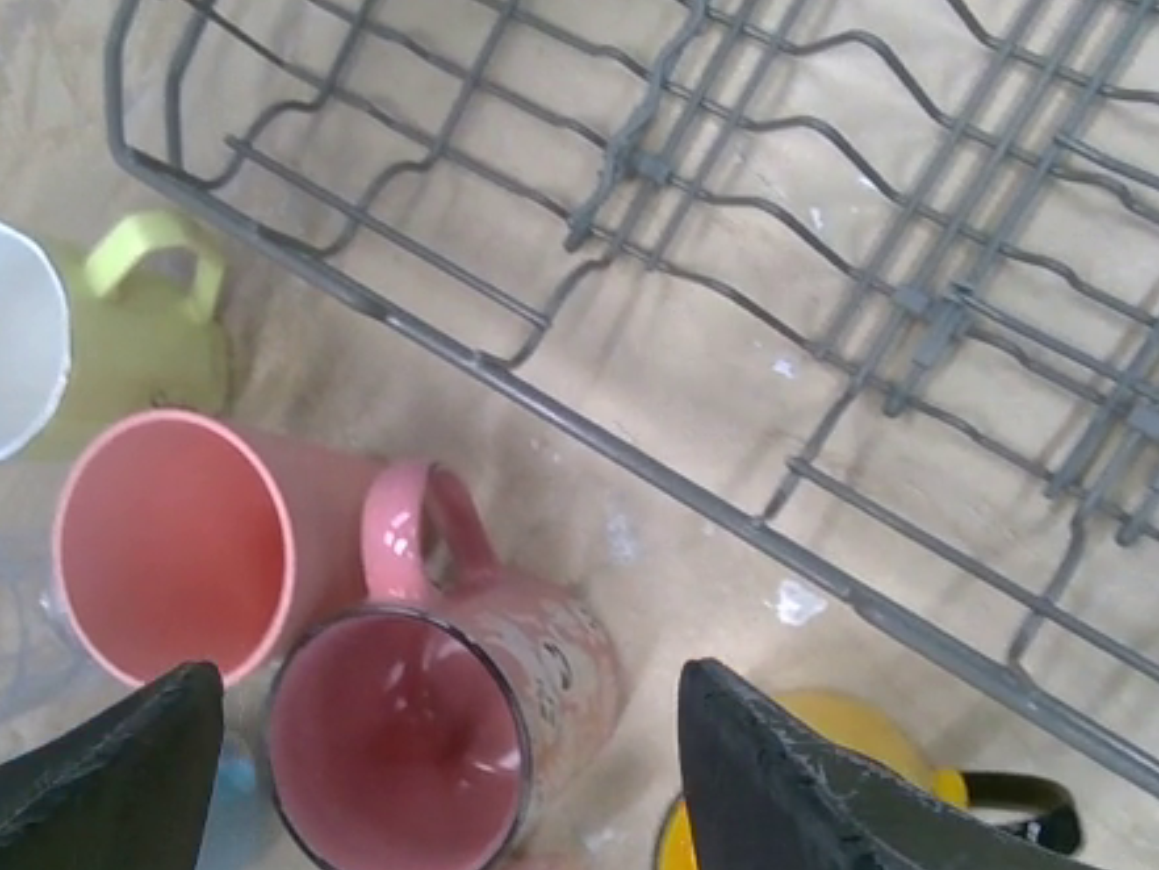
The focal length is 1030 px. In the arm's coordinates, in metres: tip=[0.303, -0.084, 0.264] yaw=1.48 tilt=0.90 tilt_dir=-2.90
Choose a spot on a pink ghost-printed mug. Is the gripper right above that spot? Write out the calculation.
Pink ghost-printed mug: at (434, 710)
Where the gripper would land: (730, 584)
Error right in the image ≈ -0.109 m
Error up in the image ≈ -0.050 m
Image right, in the arm's axes = (cos(yaw), sin(yaw)) = (cos(1.48), sin(1.48)) = (0.091, 0.996)
Image up, in the arm's axes = (-sin(yaw), cos(yaw)) = (-0.996, 0.091)
Move = error right · image right + error up · image up = -0.109 · (0.091, 0.996) + (-0.050) · (-0.996, 0.091) = (0.040, -0.113) m
Goal = tip + move = (0.303, -0.084) + (0.040, -0.113) = (0.343, -0.197) m
Distance to move = √(0.040² + (-0.113)²) = 0.120 m
Lined up (within 0.02 m)? 0.120 ≥ 0.02, so no
